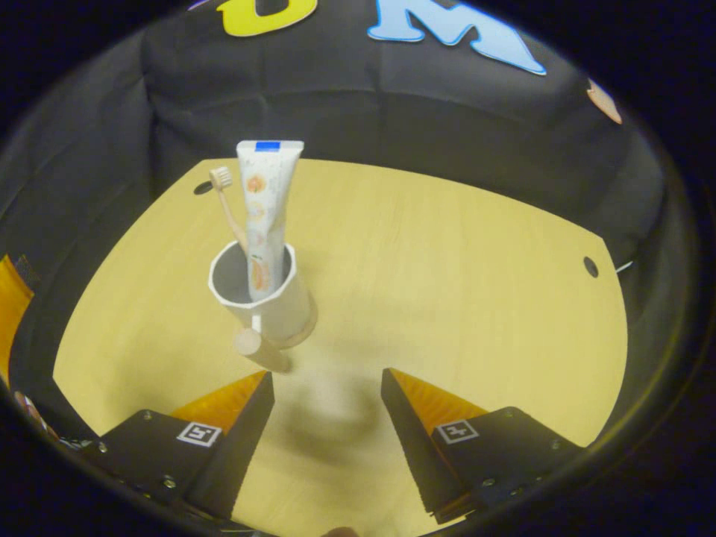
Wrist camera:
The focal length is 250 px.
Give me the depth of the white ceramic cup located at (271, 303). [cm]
17.3 centimeters
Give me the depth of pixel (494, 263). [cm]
32.3 centimeters
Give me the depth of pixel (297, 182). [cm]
42.3 centimeters
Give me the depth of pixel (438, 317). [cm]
27.2 centimeters
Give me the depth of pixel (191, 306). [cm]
25.6 centimeters
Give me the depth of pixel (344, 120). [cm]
44.9 centimeters
